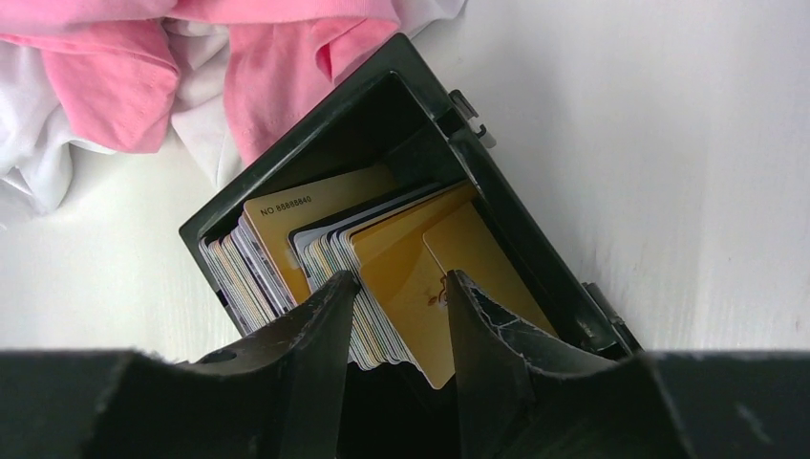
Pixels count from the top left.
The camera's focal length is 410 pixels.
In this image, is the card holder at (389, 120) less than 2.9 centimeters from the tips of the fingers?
No.

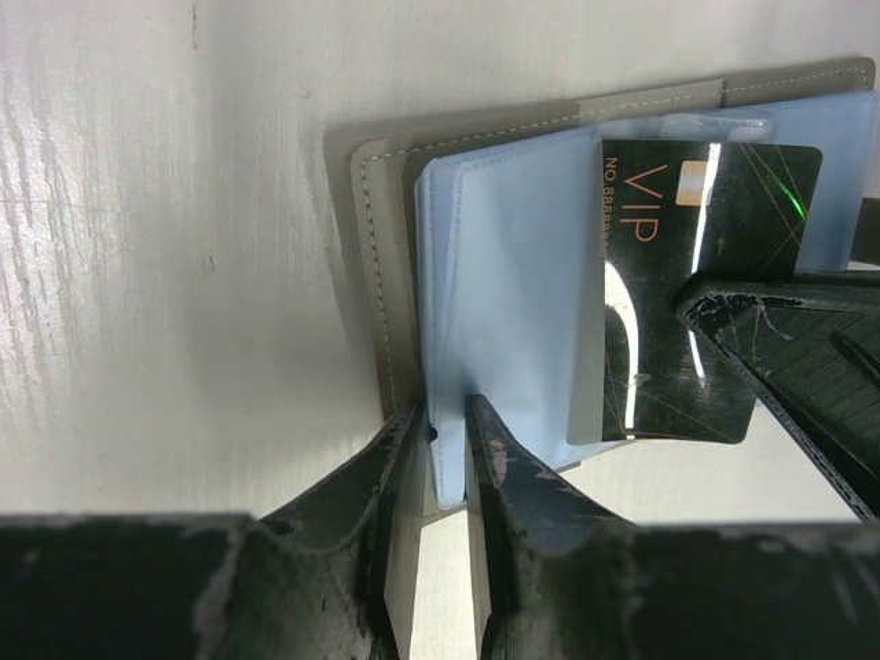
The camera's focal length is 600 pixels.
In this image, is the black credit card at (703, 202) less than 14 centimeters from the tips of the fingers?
Yes.

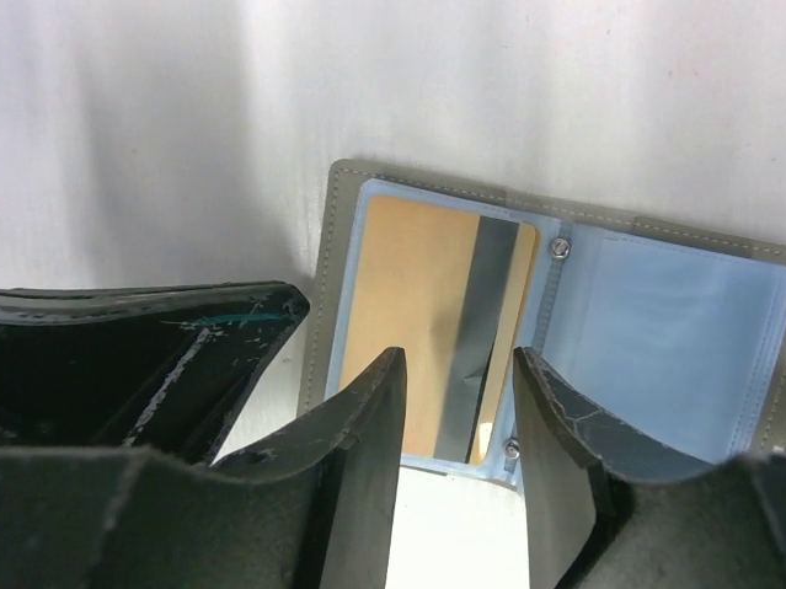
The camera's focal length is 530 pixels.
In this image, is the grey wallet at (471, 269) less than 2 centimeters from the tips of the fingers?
No.

